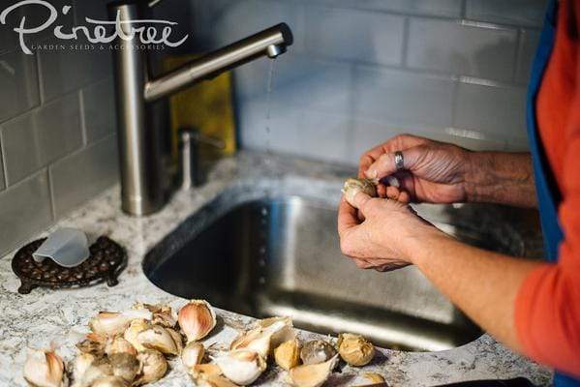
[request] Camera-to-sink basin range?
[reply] 1.75 m
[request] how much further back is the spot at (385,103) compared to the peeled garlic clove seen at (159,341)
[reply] 0.45 m
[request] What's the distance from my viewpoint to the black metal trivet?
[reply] 1.42 m
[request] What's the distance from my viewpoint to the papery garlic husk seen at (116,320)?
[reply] 1.31 m
